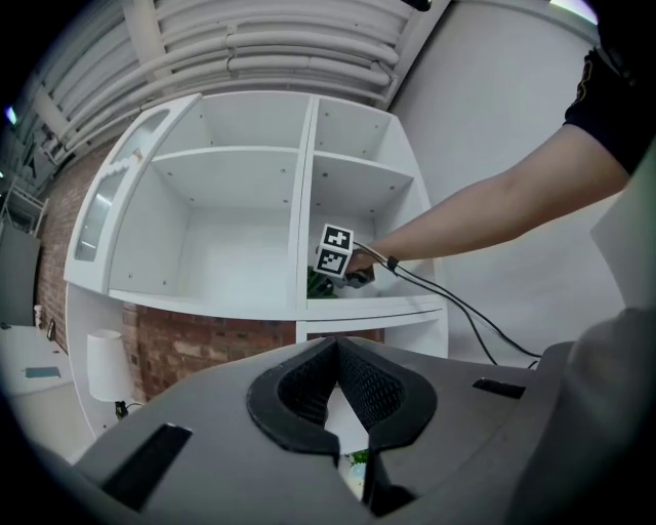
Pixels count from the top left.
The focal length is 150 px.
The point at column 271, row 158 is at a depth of 29.1 cm.
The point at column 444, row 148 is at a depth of 56.0 cm.
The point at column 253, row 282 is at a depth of 43.5 cm.
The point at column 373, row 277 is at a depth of 37.6 cm.
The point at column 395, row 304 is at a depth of 25.3 cm.
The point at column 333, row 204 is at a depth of 47.4 cm.
